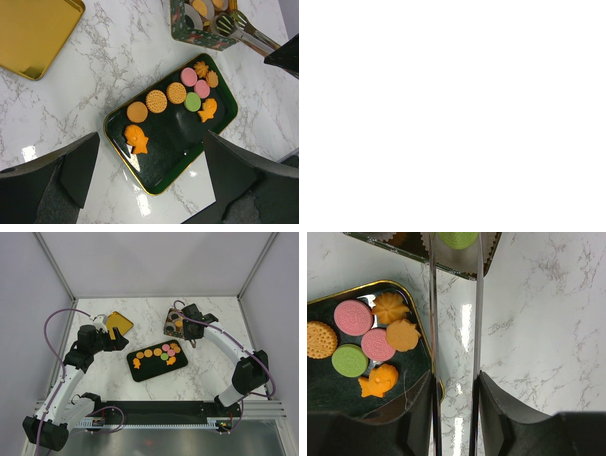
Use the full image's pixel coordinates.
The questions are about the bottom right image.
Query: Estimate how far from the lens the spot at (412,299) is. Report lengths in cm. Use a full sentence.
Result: Seen from the camera, the spot at (412,299) lies at a depth of 23.1 cm.
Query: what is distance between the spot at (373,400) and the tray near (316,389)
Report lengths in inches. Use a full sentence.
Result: The straight-line distance between the spot at (373,400) and the tray near (316,389) is 3.1 in.
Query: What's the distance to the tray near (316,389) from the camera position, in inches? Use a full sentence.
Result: The tray near (316,389) has a depth from the camera of 11.0 in.
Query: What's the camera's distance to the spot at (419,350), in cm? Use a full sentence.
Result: The spot at (419,350) is at a depth of 27.2 cm.
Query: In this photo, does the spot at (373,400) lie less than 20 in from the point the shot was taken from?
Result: yes
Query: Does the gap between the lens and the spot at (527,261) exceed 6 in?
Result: yes
